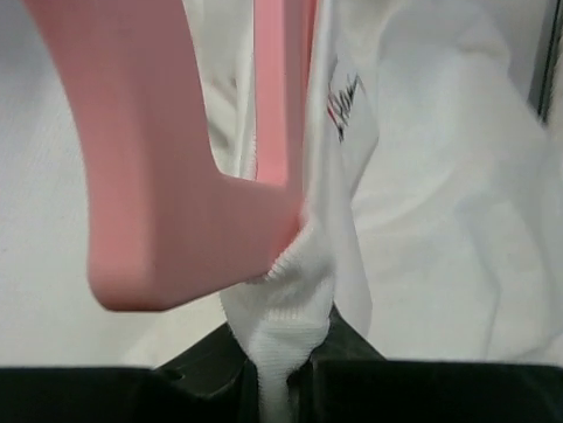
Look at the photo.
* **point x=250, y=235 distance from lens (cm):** 7
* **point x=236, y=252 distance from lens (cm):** 7
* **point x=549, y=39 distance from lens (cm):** 34
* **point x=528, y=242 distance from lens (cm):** 26
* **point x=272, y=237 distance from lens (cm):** 8
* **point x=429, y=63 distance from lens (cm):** 30
